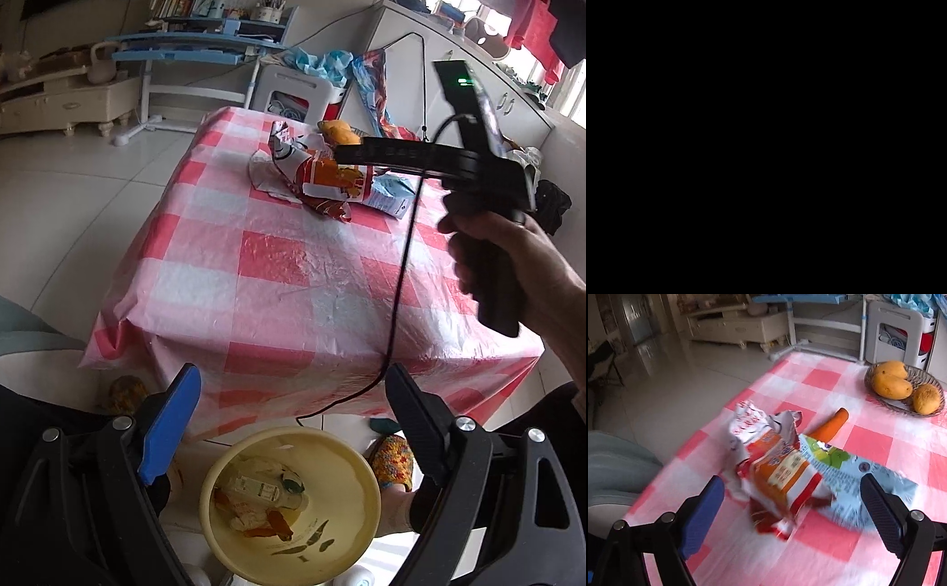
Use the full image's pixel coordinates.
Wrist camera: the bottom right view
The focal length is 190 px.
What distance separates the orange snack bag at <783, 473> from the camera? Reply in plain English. The orange snack bag at <783, 473> sits 14.6 centimeters from the camera.
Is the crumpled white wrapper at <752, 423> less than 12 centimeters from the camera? Nope
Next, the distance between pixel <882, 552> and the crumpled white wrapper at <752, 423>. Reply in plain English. In the real scene, pixel <882, 552> and the crumpled white wrapper at <752, 423> are separated by 17.3 centimeters, point to point.
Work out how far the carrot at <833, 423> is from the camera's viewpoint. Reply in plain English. As far as I can tell, the carrot at <833, 423> is 22.0 centimeters from the camera.
